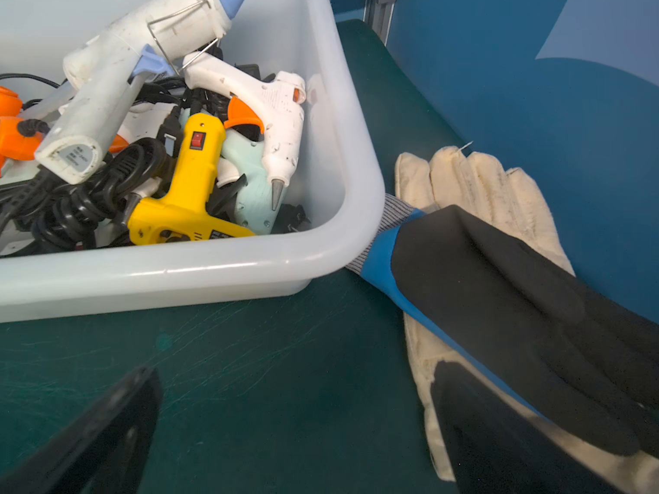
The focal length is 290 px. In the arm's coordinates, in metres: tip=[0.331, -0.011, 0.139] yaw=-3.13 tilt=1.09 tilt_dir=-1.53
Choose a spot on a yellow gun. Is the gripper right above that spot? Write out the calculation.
Yellow gun: at (190, 185)
Spot straight below the gripper: (307, 422)
Gap right in the image ≈ -0.085 m
Gap up in the image ≈ 0.137 m
Image right, in the arm's axes = (cos(yaw), sin(yaw)) = (cos(-3.13), sin(-3.13)) = (-1.000, -0.012)
Image up, in the arm's axes = (-sin(yaw), cos(yaw)) = (0.012, -1.000)
Move = gap right · image right + gap up · image up = -0.085 · (-1.000, -0.012) + 0.137 · (0.012, -1.000) = (0.087, -0.136) m
New position = tip + move = (0.331, -0.011) + (0.087, -0.136) = (0.418, -0.147) m
Length of the move = √(0.087² + (-0.136)²) = 0.161 m
Lined up (within 0.02 m)? 0.161 ≥ 0.02, so no
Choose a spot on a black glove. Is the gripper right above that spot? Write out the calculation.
Black glove: at (505, 298)
Spot straight below the gripper: (307, 422)
Gap right in the image ≈ 0.141 m
Gap up in the image ≈ 0.067 m
Image right, in the arm's axes = (cos(yaw), sin(yaw)) = (cos(-3.13), sin(-3.13)) = (-1.000, -0.012)
Image up, in the arm's axes = (-sin(yaw), cos(yaw)) = (0.012, -1.000)
Move = gap right · image right + gap up · image up = 0.141 · (-1.000, -0.012) + 0.067 · (0.012, -1.000) = (-0.140, -0.069) m
New position = tip + move = (0.331, -0.011) + (-0.140, -0.069) = (0.191, -0.080) m
Length of the move = √((-0.140)² + (-0.069)²) = 0.156 m
Lined up (within 0.02 m)? 0.156 ≥ 0.02, so no
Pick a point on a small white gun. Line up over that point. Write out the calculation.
Small white gun: at (278, 118)
Spot straight below the gripper: (307, 422)
Gap right in the image ≈ -0.020 m
Gap up in the image ≈ 0.197 m
Image right, in the arm's axes = (cos(yaw), sin(yaw)) = (cos(-3.13), sin(-3.13)) = (-1.000, -0.012)
Image up, in the arm's axes = (-sin(yaw), cos(yaw)) = (0.012, -1.000)
Move = gap right · image right + gap up · image up = -0.020 · (-1.000, -0.012) + 0.197 · (0.012, -1.000) = (0.022, -0.197) m
New position = tip + move = (0.331, -0.011) + (0.022, -0.197) = (0.353, -0.208) m
Length of the move = √(0.022² + (-0.197)²) = 0.198 m
Lined up already (within 0.02 m)? 0.198 ≥ 0.02, so no
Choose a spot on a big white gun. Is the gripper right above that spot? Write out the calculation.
Big white gun: at (118, 87)
Spot straight below the gripper: (307, 422)
Gap right in the image ≈ -0.124 m
Gap up in the image ≈ 0.170 m
Image right, in the arm's axes = (cos(yaw), sin(yaw)) = (cos(-3.13), sin(-3.13)) = (-1.000, -0.012)
Image up, in the arm's axes = (-sin(yaw), cos(yaw)) = (0.012, -1.000)
Move = gap right · image right + gap up · image up = -0.124 · (-1.000, -0.012) + 0.170 · (0.012, -1.000) = (0.126, -0.169) m
New position = tip + move = (0.331, -0.011) + (0.126, -0.169) = (0.457, -0.180) m
Length of the move = √(0.126² + (-0.169)²) = 0.211 m
Lined up (within 0.02 m)? 0.211 ≥ 0.02, so no
